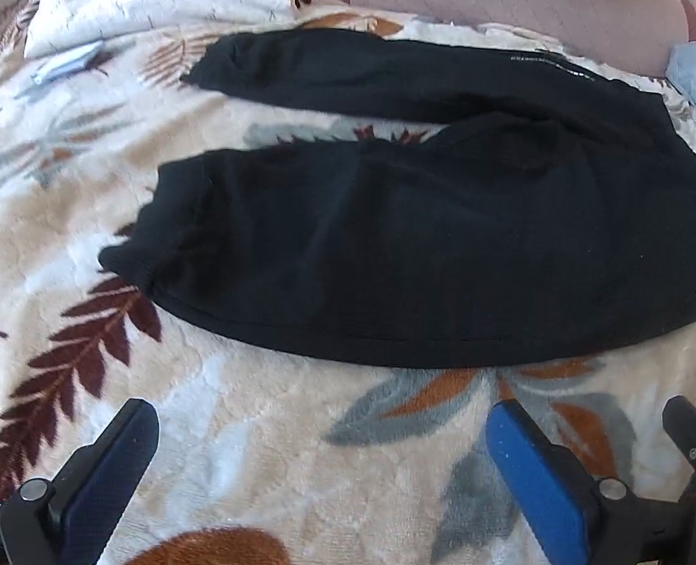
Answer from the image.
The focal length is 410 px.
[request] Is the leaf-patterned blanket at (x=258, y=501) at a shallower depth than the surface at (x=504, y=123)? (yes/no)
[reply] Yes
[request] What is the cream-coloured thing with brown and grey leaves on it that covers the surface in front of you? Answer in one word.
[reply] Blanket
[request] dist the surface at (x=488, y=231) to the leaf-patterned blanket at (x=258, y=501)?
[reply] Around 185 mm
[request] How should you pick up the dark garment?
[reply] Pinch a fabric edge and lift gently.
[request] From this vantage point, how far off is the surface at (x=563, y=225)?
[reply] Around 230 mm
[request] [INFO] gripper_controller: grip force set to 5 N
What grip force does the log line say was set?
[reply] The grip force was set to 5 N.
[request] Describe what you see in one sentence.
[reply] A pair of black pants lies spread out on a cream blanket with a leaf pattern, with blue and black gripper fingers visible at the bottom.
